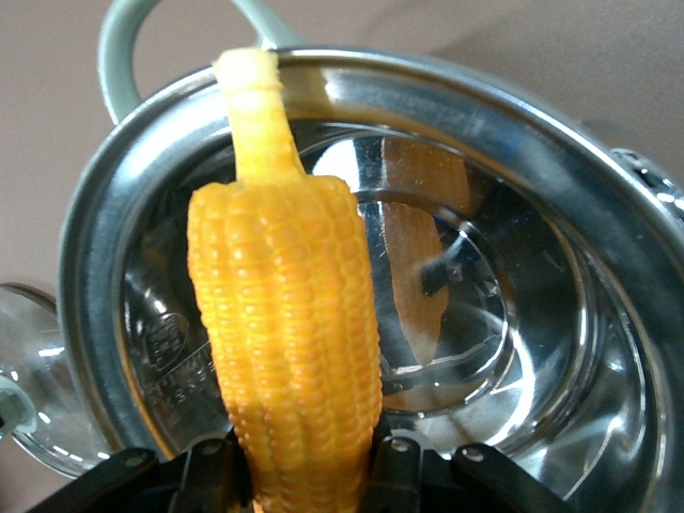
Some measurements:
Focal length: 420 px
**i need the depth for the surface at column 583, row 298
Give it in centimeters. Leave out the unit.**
17.8

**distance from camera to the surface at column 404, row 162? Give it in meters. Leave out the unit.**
0.199

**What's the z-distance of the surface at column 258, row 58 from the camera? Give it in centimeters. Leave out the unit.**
9.8

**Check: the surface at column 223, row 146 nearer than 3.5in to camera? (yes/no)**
No.

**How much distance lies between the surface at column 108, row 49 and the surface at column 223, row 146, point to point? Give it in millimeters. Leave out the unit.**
50

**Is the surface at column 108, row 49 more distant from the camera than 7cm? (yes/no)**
Yes.

